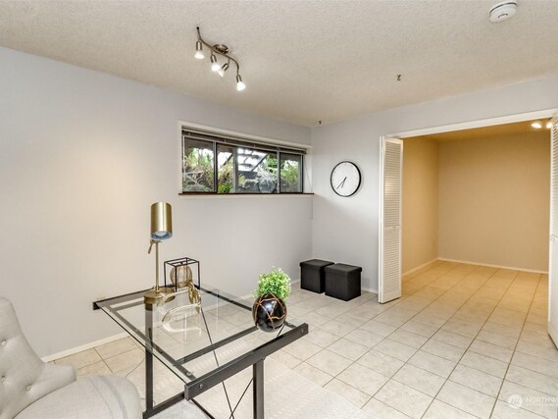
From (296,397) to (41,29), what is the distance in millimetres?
3085

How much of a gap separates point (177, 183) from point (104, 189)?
2.41ft

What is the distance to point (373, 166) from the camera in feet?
14.0

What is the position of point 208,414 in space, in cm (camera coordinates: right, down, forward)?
(-46, 131, 190)

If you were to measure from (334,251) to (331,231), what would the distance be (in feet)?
1.07

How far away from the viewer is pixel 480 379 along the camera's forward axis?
2.33 metres

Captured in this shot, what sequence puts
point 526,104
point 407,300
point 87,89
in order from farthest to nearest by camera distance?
point 407,300
point 526,104
point 87,89

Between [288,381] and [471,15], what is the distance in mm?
2783

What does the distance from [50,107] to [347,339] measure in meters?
3.36

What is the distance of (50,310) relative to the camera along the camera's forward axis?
244 centimetres

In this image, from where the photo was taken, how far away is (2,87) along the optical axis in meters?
2.19

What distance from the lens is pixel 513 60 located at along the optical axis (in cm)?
259

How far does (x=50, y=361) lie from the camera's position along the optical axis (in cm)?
243

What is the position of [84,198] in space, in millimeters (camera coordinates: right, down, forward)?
(-1733, -97, 2597)

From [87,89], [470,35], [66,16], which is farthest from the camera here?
[87,89]

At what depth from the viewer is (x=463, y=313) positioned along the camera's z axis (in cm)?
362

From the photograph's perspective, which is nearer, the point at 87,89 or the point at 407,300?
the point at 87,89

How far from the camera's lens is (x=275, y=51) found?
2.35 meters

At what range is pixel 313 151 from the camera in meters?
5.00

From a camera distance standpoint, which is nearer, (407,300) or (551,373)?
(551,373)

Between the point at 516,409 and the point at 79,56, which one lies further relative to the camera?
the point at 79,56

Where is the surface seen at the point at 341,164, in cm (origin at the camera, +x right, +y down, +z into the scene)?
(95, -69, 459)

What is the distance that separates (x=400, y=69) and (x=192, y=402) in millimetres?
3152
